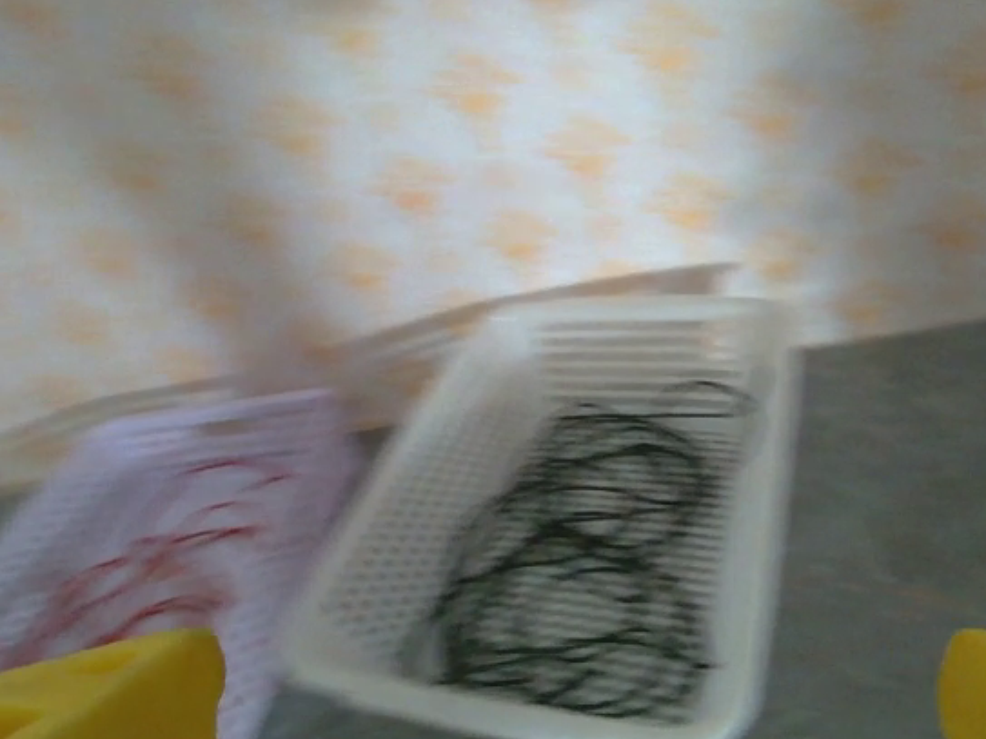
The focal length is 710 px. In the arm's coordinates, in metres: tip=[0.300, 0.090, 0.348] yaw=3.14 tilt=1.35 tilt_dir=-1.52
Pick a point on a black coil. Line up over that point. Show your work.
Black coil: at (563, 610)
Going straight down, the gripper lands: below the image
Gap right in the image ≈ -0.091 m
Gap up in the image ≈ 0.233 m
Image right, in the arm's axes = (cos(yaw), sin(yaw)) = (cos(3.14), sin(3.14)) = (-1.000, 0.002)
Image up, in the arm's axes = (-sin(yaw), cos(yaw)) = (-0.002, -1.000)
Move = gap right × image right + gap up × image up = -0.091 × (-1.000, 0.002) + 0.233 × (-0.002, -1.000) = (0.091, -0.233) m
Goal = tip + move = (0.300, 0.090) + (0.091, -0.233) = (0.391, -0.143) m
Distance to move = √(0.091² + (-0.233)²) = 0.250 m
Already lined up (within 0.02 m)? 0.250 ≥ 0.02, so no
